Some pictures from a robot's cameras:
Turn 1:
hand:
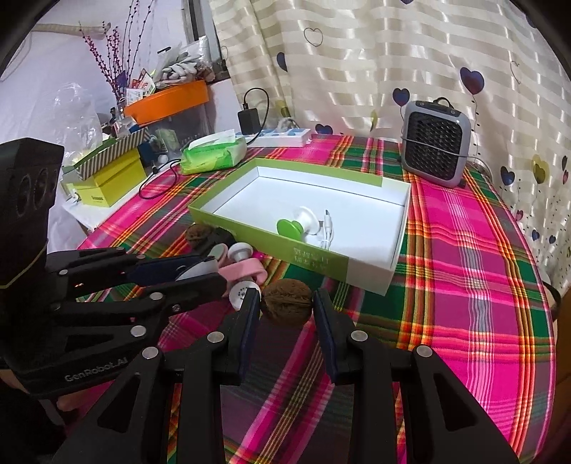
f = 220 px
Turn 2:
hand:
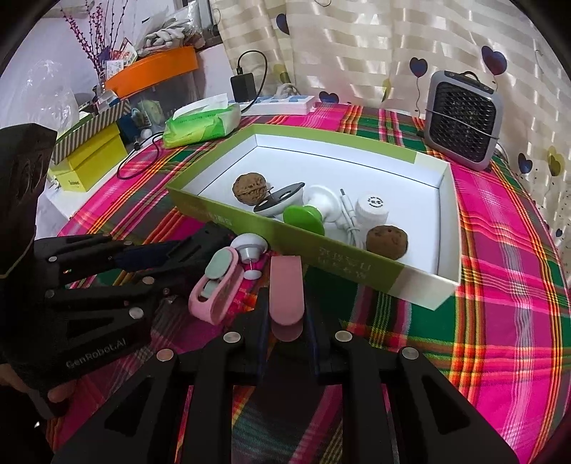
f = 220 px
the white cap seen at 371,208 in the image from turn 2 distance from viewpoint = 15.6 centimeters
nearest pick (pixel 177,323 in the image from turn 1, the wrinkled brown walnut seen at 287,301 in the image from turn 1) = the wrinkled brown walnut seen at 287,301 in the image from turn 1
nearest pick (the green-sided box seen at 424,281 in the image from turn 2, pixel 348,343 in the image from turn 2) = pixel 348,343 in the image from turn 2
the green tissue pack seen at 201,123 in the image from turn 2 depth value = 32.0 centimeters
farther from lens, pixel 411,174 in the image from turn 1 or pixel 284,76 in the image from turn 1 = pixel 284,76 in the image from turn 1
